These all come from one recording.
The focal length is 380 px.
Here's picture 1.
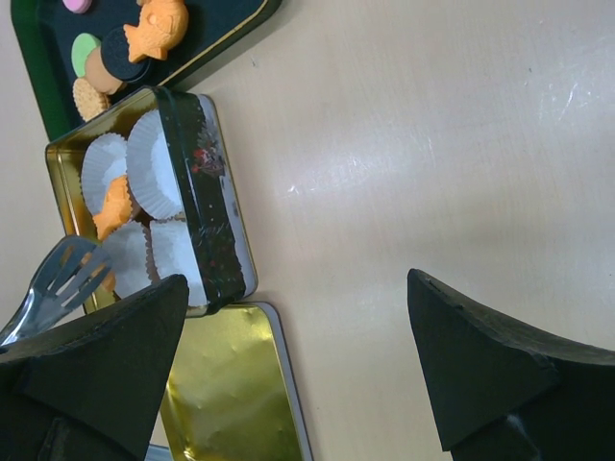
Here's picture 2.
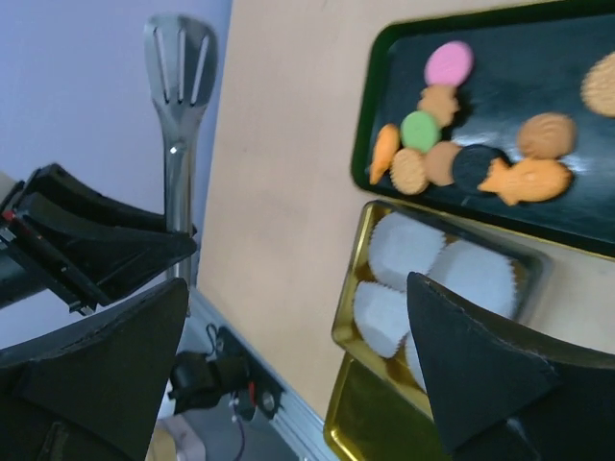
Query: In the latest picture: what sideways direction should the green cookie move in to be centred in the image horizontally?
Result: left
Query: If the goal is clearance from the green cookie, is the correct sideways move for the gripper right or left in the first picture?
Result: right
